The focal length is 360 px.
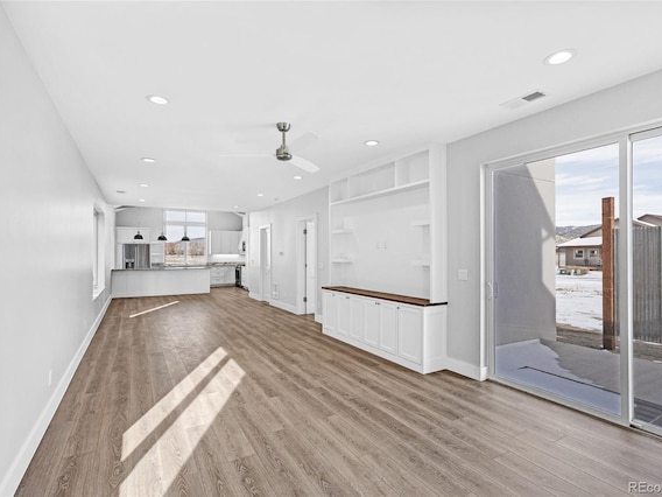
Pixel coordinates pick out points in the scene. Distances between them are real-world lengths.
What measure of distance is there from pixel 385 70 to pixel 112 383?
13.0 ft

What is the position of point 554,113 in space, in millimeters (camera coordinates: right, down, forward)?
(1991, -1200, 3195)

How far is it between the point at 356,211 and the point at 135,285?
784 cm

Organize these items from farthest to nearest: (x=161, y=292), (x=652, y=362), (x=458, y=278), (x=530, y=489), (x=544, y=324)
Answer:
(x=161, y=292) → (x=458, y=278) → (x=544, y=324) → (x=652, y=362) → (x=530, y=489)

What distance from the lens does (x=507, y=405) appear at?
10.5 feet

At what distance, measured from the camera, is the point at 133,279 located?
413 inches

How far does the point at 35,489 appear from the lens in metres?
2.07

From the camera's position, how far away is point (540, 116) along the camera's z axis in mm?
3304

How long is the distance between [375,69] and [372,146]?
184cm

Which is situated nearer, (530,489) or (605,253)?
(530,489)

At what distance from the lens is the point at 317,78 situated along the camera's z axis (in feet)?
8.77

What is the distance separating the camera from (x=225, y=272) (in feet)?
45.7

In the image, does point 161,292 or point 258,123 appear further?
point 161,292

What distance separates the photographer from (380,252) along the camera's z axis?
541 centimetres

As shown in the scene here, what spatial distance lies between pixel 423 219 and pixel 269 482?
3.42 meters

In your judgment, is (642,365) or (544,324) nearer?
(642,365)

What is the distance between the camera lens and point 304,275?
7.91 m

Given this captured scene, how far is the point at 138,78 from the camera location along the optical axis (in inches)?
105

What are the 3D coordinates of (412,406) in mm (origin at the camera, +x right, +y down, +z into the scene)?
(719, 1401, 3180)

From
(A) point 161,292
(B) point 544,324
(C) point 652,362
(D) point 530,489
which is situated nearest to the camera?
(D) point 530,489

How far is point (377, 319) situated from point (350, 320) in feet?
2.11

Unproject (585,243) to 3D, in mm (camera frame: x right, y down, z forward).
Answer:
(2220, -46, 3123)

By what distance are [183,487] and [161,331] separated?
14.9 feet
